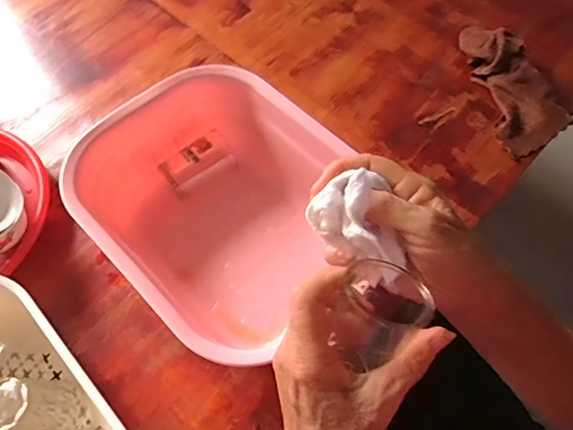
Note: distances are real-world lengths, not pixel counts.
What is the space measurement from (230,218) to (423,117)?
290 mm

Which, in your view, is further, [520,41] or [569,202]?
[569,202]

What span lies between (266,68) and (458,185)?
0.308 m

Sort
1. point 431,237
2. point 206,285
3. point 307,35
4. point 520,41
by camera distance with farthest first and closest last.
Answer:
point 307,35, point 520,41, point 206,285, point 431,237

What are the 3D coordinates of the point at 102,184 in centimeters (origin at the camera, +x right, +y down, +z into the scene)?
(-19.2, -3.2, 49.0)

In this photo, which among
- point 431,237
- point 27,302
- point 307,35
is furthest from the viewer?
point 307,35

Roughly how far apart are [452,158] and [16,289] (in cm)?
50.3

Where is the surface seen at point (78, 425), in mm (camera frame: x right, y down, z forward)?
(-196, 198, 436)

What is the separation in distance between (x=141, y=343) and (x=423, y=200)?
0.328m

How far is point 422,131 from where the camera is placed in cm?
61.7

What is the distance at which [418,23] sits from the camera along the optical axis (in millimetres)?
712

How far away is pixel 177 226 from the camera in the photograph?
21.43 inches

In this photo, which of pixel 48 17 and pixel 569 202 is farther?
pixel 569 202

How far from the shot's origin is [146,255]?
20.31 inches

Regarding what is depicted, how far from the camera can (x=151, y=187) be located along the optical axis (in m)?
0.548

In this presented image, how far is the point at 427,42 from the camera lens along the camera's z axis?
2.250ft

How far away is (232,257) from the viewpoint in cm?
52.9

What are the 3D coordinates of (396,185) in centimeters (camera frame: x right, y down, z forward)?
(7.3, -2.0, 31.2)

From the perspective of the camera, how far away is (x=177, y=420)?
17.66 inches

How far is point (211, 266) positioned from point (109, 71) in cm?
34.3

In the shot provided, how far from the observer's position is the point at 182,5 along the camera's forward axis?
0.732 metres

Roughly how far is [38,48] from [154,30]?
6.54 inches
